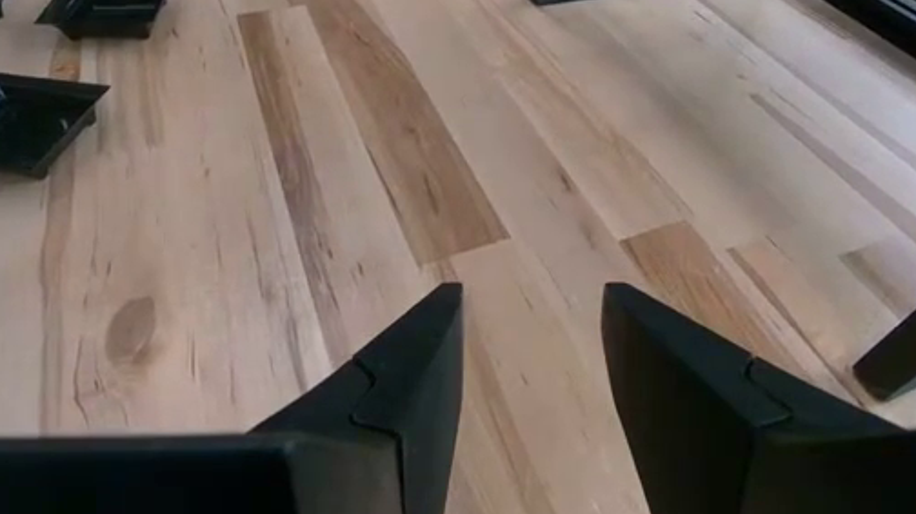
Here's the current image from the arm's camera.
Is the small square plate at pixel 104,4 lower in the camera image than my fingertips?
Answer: no
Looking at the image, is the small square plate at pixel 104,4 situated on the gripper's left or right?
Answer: left
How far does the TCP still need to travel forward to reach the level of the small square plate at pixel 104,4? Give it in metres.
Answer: about 0.287 m
